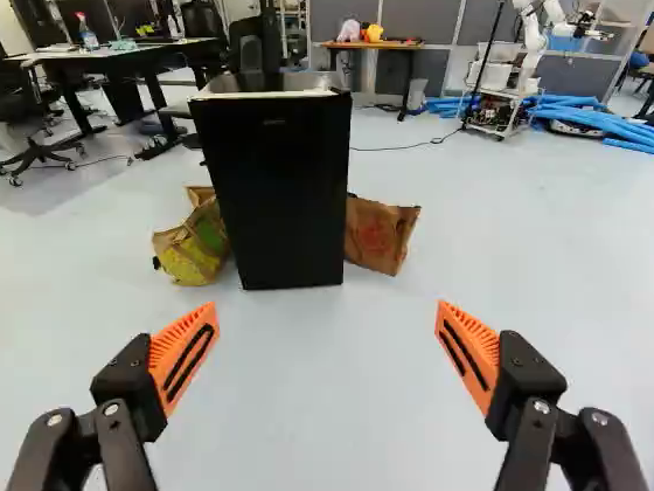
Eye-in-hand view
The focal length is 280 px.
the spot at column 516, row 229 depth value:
1.6 metres.
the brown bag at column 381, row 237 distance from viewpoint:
1.3 metres.
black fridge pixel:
column 277, row 189
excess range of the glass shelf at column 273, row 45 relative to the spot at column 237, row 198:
Not in view.
